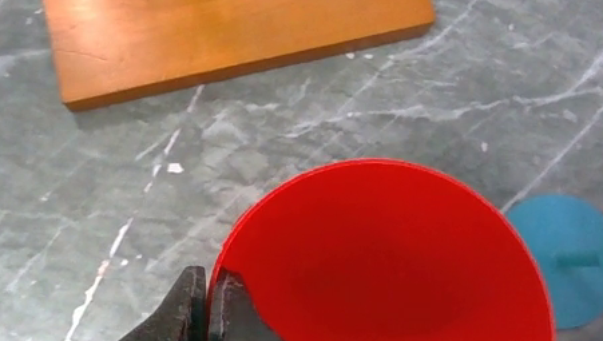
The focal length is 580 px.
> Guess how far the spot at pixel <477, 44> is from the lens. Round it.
36 centimetres
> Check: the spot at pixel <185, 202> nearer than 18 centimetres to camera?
No
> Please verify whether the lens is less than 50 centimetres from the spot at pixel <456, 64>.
Yes
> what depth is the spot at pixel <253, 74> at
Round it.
34 centimetres
